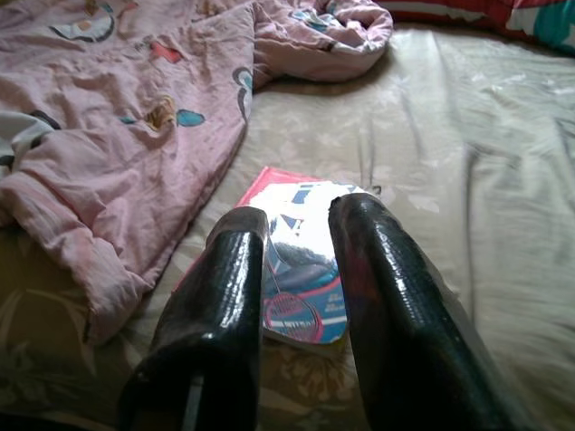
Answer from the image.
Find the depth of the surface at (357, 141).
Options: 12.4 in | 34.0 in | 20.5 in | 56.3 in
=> 20.5 in
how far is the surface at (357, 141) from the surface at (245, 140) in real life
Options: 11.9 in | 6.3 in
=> 6.3 in
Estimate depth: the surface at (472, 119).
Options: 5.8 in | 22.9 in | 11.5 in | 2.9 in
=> 22.9 in
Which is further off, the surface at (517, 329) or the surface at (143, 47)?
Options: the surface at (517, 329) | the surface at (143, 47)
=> the surface at (143, 47)
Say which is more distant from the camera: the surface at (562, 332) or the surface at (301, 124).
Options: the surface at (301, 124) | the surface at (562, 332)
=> the surface at (301, 124)
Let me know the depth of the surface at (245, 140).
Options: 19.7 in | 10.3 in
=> 19.7 in
